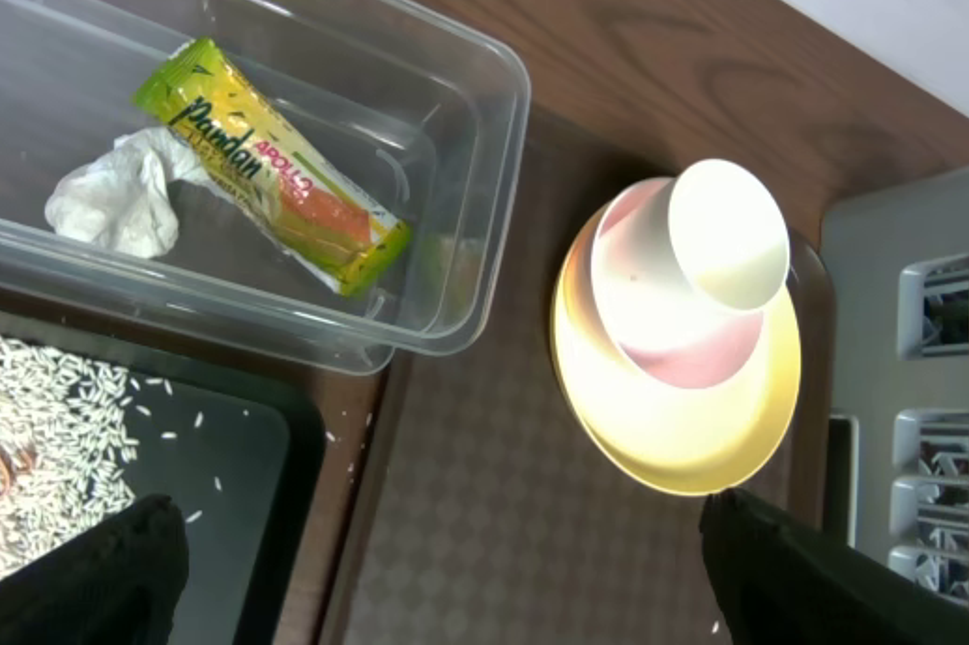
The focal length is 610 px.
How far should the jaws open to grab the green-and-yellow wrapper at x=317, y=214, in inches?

Best guess: 1.7 inches.

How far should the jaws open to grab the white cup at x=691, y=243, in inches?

Best guess: 3.8 inches.

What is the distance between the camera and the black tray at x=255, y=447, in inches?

It's roughly 11.3 inches from the lens.

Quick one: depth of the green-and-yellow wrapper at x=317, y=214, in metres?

It's about 0.299 metres away.

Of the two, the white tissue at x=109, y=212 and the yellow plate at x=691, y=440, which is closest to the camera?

the white tissue

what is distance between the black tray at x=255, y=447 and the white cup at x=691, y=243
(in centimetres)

Somewhere around 23.1 centimetres.

